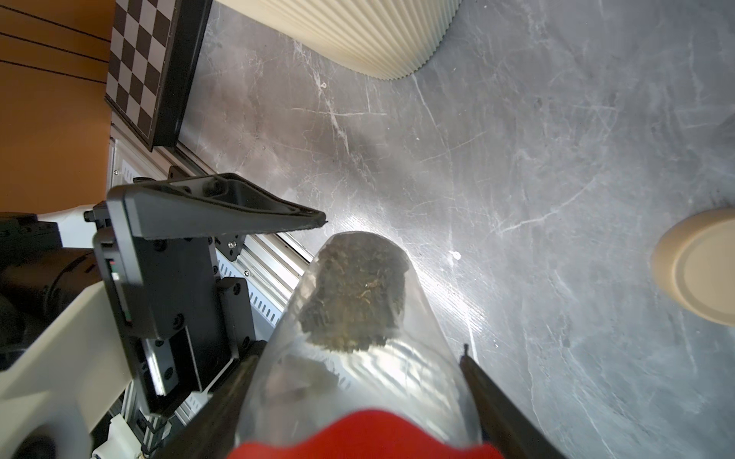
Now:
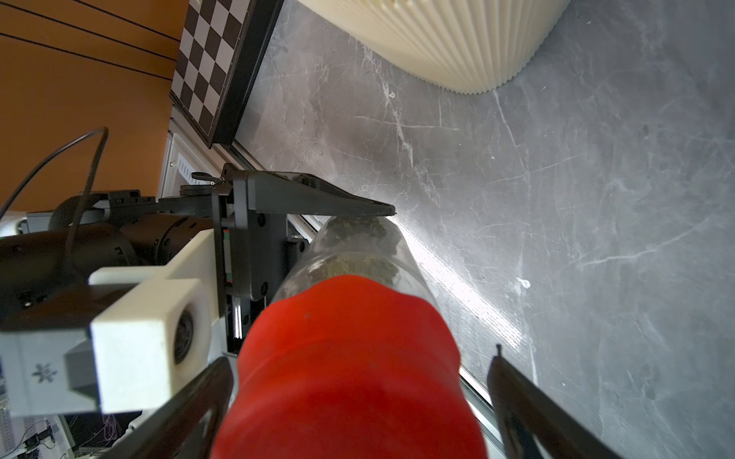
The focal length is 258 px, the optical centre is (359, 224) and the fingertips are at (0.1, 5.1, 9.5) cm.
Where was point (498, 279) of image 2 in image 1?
[433, 253]
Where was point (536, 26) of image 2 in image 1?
[440, 12]
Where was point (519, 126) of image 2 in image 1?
[437, 106]
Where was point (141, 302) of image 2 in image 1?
out of view
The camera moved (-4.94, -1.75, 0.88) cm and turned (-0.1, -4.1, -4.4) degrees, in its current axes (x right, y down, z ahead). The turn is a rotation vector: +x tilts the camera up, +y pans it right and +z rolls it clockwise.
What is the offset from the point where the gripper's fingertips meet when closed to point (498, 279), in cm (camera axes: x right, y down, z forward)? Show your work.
Same point in image 1: (433, 253)
Lens distortion: small
Corrected for the turn = (433, 253) rotated by (0.1, 4.1, 4.4) degrees = (451, 260)
Shift in x = 451 − 498 = -47 px
Pixels from centre = 451 − 359 = 92 px
Depth = (focal length × move right − pixels from centre × move ahead) / shift = (258 × (-4.94) − 92 × 0.88) / (-47) = (-1274.52 − 80.96) / (-47) = -1355.48 / (-47) = 28.8 cm
Right of the camera ≈ 15.6 cm
Down from the camera ≈ 5.7 cm
Offset = (right, down, depth) − fingertips = (15.6, 5.7, 28.8) − (0.1, 5.1, 9.5) = (15.5, 0.6, 19.3) cm
Between the fingers? no
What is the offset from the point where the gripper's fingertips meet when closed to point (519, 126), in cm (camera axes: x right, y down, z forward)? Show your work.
Same point in image 1: (437, 106)
Lens distortion: small
Corrected for the turn = (437, 106) rotated by (0.1, 4.1, 4.4) degrees = (467, 110)
Shift in x = 467 − 519 = -52 px
Pixels from centre = 467 − 359 = 108 px
Depth = (focal length × move right − pixels from centre × move ahead) / shift = (258 × (-4.94) − 108 × 0.88) / (-52) = (-1274.52 − 95.04) / (-52) = -1369.56 / (-52) = 26.3 cm
Right of the camera ≈ 16.4 cm
Down from the camera ≈ -9.3 cm
Offset = (right, down, depth) − fingertips = (16.4, -9.3, 26.3) − (0.1, 5.1, 9.5) = (16.3, -14.4, 16.8) cm
Between the fingers? no
